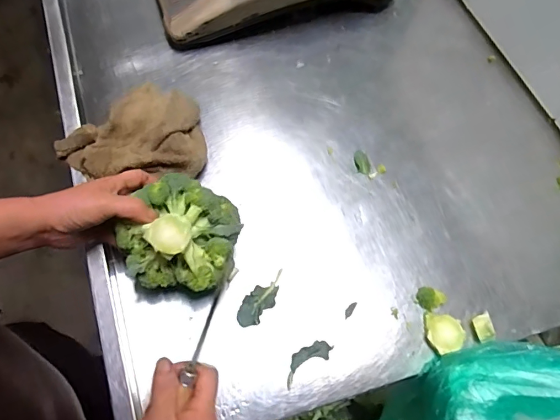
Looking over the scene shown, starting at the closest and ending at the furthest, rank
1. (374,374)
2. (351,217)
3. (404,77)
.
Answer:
1. (374,374)
2. (351,217)
3. (404,77)

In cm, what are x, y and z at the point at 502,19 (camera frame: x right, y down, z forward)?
(29.8, -25.7, 60.4)

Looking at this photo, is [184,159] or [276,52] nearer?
[184,159]

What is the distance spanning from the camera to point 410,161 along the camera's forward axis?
1.915ft

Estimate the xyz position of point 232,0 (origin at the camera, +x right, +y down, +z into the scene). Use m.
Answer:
(-0.064, -0.280, 0.568)

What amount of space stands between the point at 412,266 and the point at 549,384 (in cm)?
16.7

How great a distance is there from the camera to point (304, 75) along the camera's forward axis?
2.034 feet

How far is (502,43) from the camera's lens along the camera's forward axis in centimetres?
62.3

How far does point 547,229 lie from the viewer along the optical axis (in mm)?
568

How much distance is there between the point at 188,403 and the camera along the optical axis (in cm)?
36.0

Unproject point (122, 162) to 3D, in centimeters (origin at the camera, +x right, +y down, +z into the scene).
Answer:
(-18.3, -5.5, 49.1)

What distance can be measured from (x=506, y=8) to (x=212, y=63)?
40.0 cm

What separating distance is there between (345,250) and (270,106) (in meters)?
0.22

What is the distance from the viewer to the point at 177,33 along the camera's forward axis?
0.59m

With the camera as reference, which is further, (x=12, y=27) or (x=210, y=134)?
(x=12, y=27)

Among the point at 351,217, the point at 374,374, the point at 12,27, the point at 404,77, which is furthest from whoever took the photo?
the point at 12,27

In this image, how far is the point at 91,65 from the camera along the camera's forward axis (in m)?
0.59

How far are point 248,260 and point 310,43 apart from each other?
1.109 feet

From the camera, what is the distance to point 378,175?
57.3cm

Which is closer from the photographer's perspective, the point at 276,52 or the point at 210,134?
the point at 210,134

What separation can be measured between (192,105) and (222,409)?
14.24 inches

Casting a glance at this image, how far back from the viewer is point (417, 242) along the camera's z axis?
1.797 ft

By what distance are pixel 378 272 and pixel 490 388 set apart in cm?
15.7
